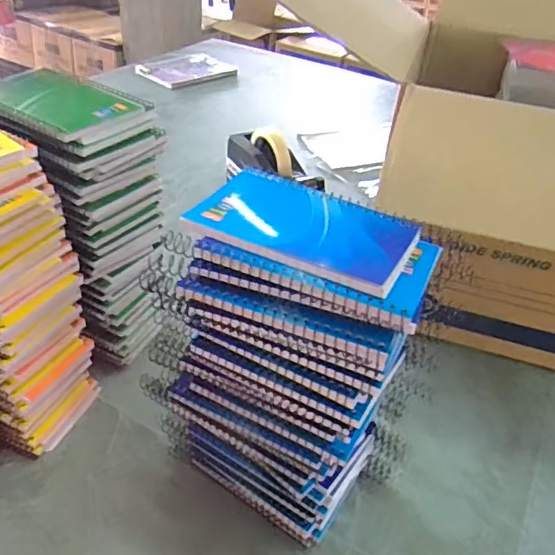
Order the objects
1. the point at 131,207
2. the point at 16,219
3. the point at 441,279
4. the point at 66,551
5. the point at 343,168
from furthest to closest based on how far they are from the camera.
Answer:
the point at 343,168, the point at 441,279, the point at 131,207, the point at 66,551, the point at 16,219

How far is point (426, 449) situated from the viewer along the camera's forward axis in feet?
1.669

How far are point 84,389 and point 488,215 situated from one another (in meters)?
0.433

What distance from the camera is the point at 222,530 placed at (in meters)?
0.445

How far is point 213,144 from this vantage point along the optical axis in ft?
3.810

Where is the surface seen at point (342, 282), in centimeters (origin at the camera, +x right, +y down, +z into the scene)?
(3.5, 0.3, 28.6)

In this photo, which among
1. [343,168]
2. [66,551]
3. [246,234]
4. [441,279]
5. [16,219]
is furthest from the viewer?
[343,168]

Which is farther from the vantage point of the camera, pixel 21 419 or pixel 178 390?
pixel 21 419

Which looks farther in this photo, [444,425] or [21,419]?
[444,425]

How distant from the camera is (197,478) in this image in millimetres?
480

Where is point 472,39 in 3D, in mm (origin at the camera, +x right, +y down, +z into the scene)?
(286, -348, 770)

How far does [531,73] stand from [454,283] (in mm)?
251

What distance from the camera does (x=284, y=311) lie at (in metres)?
0.303

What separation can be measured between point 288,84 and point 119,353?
1.030 metres

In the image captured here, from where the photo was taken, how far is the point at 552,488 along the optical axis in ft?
1.643

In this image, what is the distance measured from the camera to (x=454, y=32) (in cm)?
78.3

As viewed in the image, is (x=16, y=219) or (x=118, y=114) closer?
(x=16, y=219)

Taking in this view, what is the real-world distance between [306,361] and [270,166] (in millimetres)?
537

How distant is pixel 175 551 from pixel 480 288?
16.18 inches

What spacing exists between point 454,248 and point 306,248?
322 mm

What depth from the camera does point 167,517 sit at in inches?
17.89

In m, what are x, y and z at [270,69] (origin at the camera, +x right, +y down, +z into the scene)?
(-0.021, -0.589, 1.490)

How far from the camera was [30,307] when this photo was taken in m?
0.423
